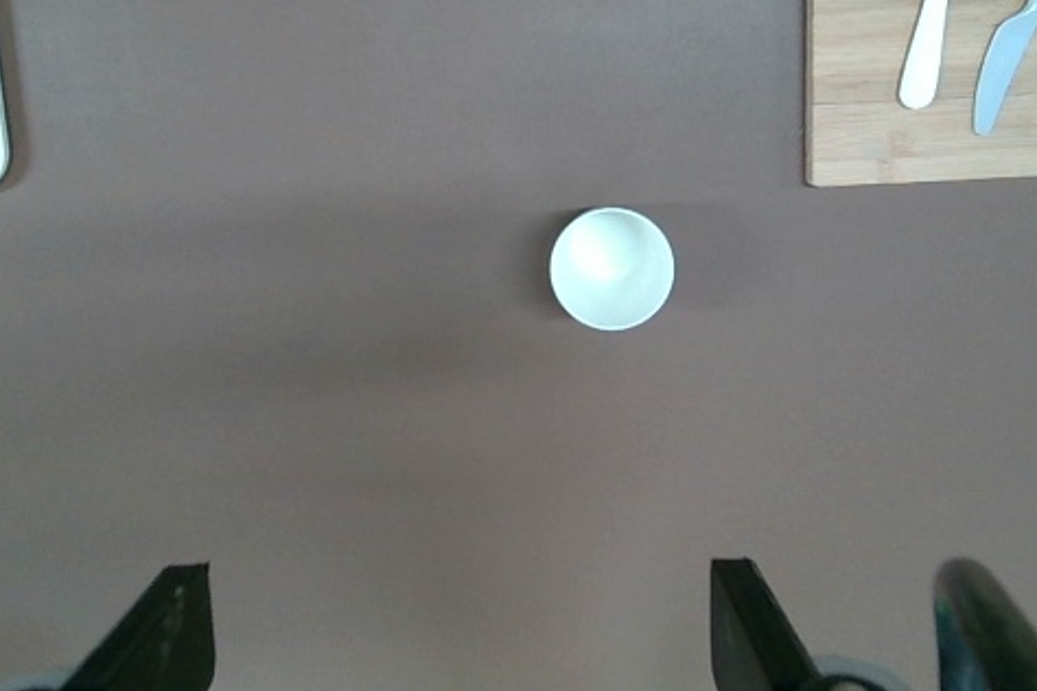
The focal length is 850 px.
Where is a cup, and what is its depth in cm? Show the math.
Pixel: (611, 261)
Opposite edges: (611, 208), (611, 329)
Size in the image = 329 - 208 = 121 px
True size: about 8.2 cm
Depth = focal length * true size / size in the image = 850 * 8.2 / 121 = 57.6 cm
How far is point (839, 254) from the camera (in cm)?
59.4
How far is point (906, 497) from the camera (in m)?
0.628
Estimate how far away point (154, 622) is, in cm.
12.7
